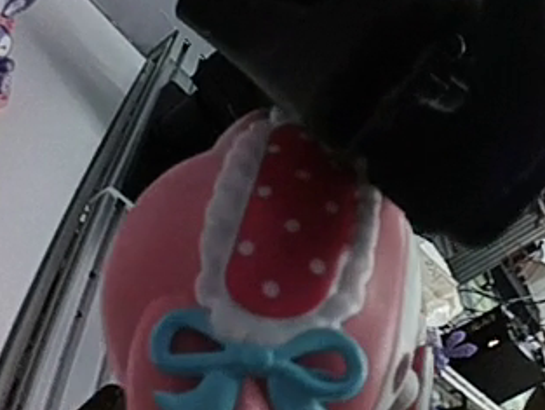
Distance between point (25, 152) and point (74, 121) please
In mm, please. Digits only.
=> 80
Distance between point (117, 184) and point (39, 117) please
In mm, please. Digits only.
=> 88
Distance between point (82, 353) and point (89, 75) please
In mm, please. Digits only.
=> 295
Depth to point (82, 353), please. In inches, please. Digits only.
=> 15
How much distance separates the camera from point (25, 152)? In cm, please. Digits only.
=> 44
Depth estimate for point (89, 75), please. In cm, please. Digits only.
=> 56
